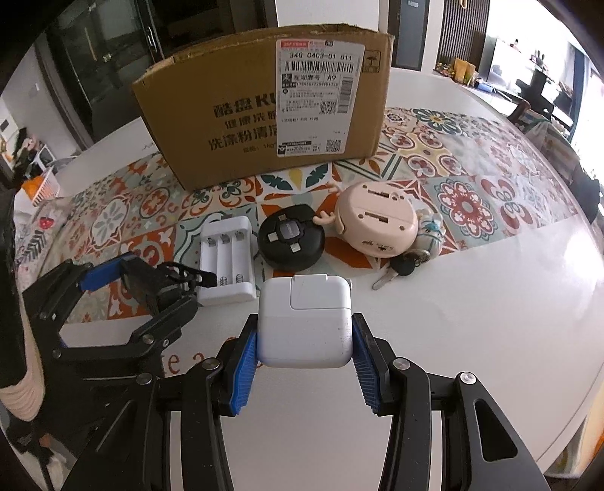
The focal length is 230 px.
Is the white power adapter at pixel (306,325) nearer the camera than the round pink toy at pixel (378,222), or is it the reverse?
the white power adapter
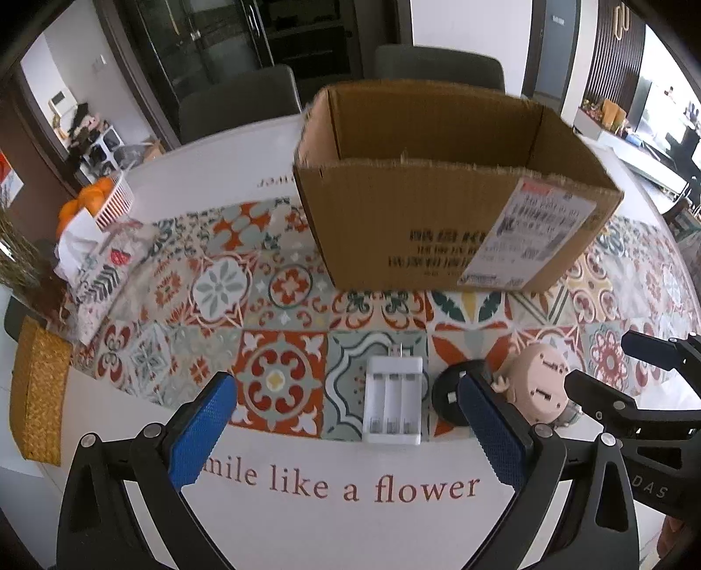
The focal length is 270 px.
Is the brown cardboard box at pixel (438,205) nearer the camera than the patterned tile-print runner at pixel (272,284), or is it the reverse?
the brown cardboard box
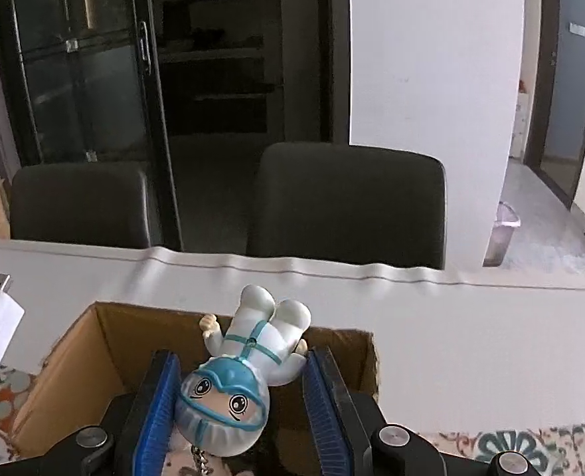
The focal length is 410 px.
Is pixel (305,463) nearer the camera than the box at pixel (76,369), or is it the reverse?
the box at pixel (76,369)
